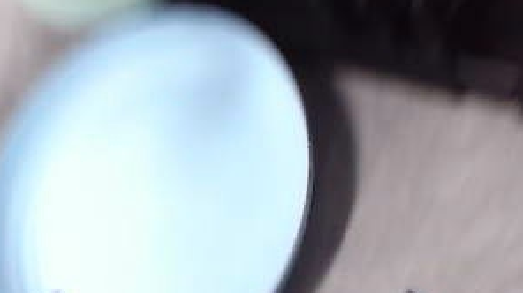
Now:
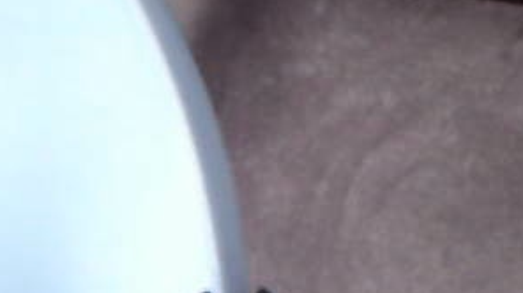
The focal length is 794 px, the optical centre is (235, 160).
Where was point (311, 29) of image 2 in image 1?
[456, 155]
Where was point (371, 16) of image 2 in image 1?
out of view
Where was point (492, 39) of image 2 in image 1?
out of view
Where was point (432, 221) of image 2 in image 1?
out of view
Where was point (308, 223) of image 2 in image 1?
out of view
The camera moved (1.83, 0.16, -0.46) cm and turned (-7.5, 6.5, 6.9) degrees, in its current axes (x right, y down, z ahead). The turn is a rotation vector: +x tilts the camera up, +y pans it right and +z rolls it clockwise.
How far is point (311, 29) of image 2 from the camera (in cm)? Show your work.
Same point in image 1: (456, 155)
Lens distortion: small
Without the rotation = (456, 155) rotated by (7.5, -6.5, -6.9) degrees = (355, 31)
Parallax in x = 355 − 311 = 44 px
Pixels from centre = 355 − 235 = 120 px
Depth = (focal length × move right − pixels from centre × move ahead) / parallax = (794 × 1.83 − 120 × (-0.46)) / 44 = (1453.02 − (-55.2)) / 44 = 1508.22 / 44 = 34.3 cm
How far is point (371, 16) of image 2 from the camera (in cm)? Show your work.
Same point in image 1: out of view, so can't triangulate
Depth ≈ 33.9 cm
